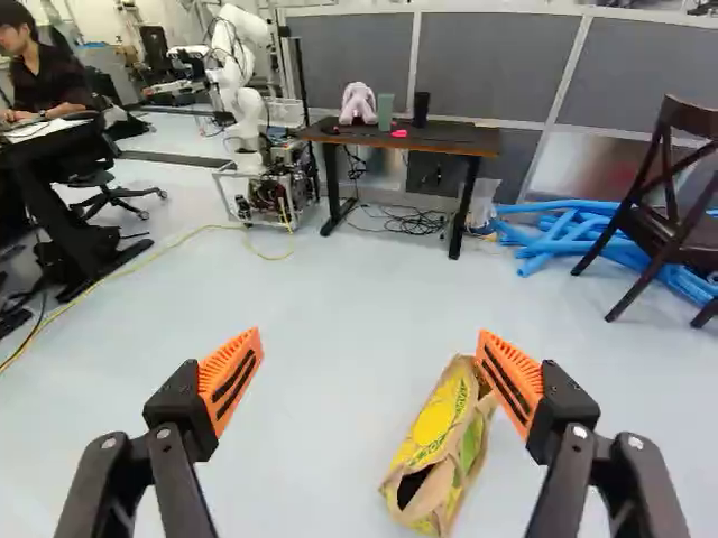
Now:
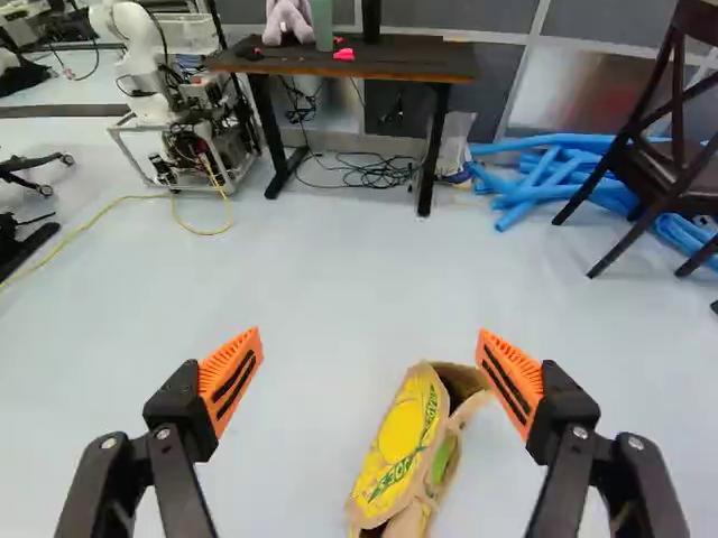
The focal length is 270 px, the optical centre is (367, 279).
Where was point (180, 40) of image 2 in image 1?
[275, 116]
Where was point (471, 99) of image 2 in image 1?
[498, 169]
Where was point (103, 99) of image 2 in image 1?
[193, 152]
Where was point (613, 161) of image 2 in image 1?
[620, 222]
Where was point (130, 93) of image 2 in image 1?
[236, 150]
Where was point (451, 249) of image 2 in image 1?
[478, 287]
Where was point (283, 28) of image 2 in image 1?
[355, 114]
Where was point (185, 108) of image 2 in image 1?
[273, 164]
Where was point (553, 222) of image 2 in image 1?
[572, 272]
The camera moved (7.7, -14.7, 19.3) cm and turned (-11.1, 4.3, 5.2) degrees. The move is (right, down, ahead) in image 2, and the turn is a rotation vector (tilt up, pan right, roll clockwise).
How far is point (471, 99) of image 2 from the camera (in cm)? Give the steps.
In image 1: (498, 169)
Lens distortion: small
Without the rotation = (498, 169) rotated by (11.1, -4.3, -5.2) degrees = (473, 95)
Shift in y = 95 - 99 = -4 px, too small to triangulate
Estimated depth ≈ 154.0 cm
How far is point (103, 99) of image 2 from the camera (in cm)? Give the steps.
In image 1: (193, 152)
Lens distortion: too large to triangulate
Estimated depth ≈ 245.6 cm
